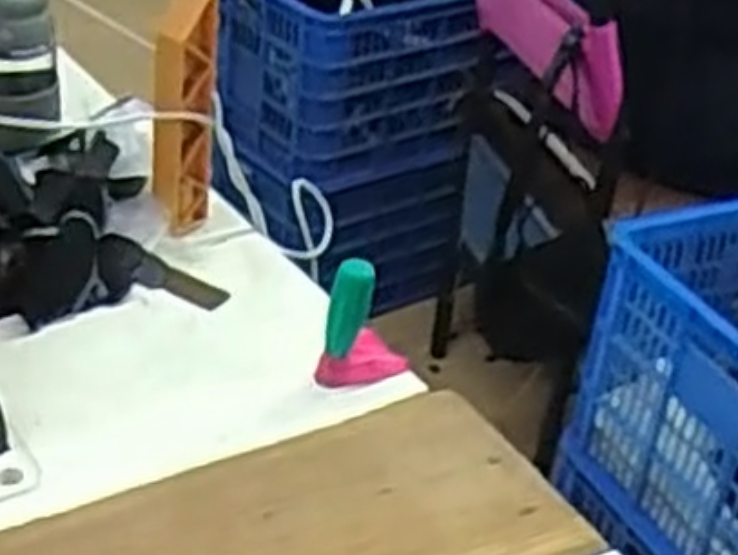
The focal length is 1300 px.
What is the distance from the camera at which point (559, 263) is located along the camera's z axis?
1.904 metres

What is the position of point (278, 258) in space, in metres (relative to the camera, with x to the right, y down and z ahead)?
(-0.076, -0.016, 1.096)

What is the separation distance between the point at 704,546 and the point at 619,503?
0.149 meters

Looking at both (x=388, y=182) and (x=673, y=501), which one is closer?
(x=673, y=501)

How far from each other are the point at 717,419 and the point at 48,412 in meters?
0.906

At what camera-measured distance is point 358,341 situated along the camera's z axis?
3.099ft

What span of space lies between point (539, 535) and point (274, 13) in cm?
159.8

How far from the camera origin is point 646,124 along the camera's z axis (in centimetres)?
191.9

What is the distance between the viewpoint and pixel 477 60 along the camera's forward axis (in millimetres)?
2383

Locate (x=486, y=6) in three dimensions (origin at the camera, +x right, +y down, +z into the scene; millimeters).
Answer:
(204, -471, 2266)

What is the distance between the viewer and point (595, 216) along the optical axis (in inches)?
73.58

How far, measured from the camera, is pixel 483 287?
2094mm

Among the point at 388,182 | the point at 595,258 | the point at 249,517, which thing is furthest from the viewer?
the point at 388,182

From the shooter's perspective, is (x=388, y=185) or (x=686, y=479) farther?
(x=388, y=185)

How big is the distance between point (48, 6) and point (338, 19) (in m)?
1.180

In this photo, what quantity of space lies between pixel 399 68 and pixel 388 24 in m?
0.089

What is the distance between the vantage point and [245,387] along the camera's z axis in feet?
3.018

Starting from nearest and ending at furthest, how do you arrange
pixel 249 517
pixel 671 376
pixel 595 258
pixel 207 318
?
pixel 249 517 → pixel 207 318 → pixel 671 376 → pixel 595 258

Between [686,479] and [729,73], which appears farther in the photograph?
[729,73]

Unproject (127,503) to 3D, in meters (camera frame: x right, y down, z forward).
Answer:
(-0.147, 0.137, 0.790)

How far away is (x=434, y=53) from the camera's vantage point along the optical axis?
7.824 ft

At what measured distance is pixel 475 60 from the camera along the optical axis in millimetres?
2387
